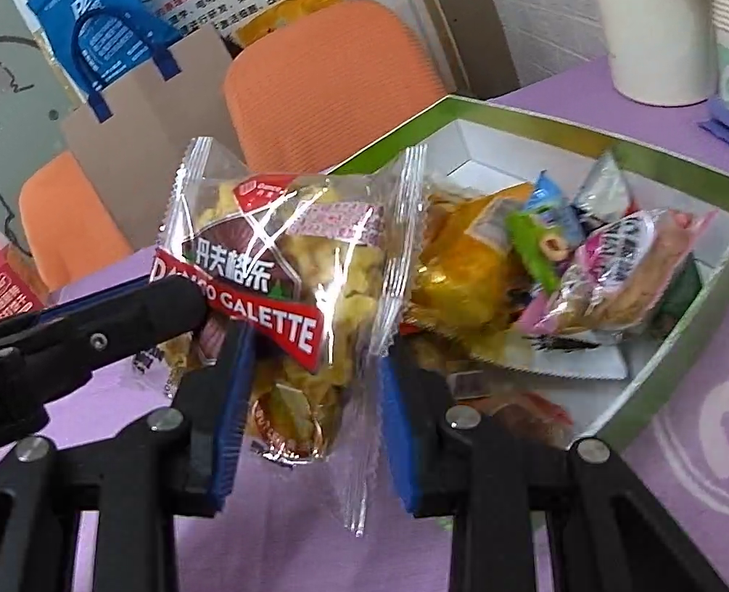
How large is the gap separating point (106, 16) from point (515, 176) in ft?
2.948

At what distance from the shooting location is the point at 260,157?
2.380ft

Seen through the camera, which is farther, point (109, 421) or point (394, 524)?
point (109, 421)

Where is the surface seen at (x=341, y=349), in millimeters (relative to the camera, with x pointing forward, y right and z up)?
(107, -5, -13)

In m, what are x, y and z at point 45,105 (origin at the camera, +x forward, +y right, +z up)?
(0.963, -0.923, 0.524)

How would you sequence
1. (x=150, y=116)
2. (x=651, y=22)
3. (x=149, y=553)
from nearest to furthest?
1. (x=149, y=553)
2. (x=651, y=22)
3. (x=150, y=116)

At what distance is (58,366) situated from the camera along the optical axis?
0.087 meters

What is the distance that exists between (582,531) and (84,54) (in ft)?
3.650

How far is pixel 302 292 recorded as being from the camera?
0.112 m

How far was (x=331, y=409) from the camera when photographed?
11.0 cm

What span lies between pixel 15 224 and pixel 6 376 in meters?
1.655

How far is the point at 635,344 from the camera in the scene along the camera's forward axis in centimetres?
19.9

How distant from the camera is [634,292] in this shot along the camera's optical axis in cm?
16.4

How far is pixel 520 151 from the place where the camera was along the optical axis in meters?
0.322

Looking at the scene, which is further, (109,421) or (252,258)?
(109,421)

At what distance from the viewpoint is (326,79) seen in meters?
0.675

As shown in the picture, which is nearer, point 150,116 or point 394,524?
point 394,524

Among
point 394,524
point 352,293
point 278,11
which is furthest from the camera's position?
point 278,11

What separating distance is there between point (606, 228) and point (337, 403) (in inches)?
6.11

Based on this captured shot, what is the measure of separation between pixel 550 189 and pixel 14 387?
23.6 centimetres

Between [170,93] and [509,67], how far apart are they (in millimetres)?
828

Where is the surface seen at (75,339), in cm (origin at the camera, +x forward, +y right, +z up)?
(9.6, -7.2, -1.4)

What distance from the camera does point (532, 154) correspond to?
310mm
